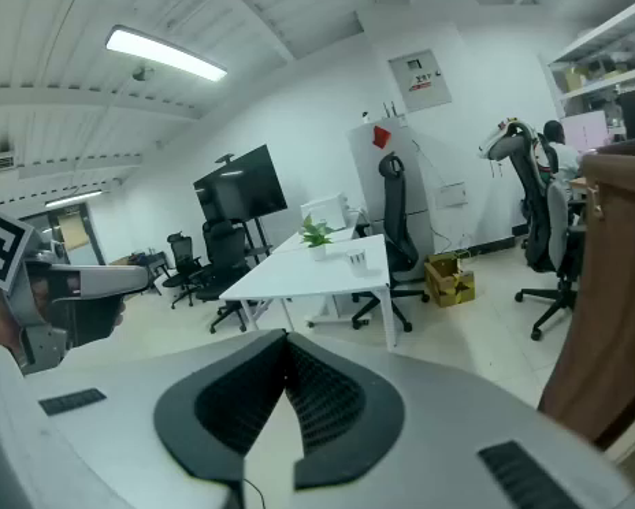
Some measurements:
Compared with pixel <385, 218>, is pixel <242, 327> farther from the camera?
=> yep
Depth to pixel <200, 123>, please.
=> around 2.43 m
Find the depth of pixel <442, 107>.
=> around 1.57 m
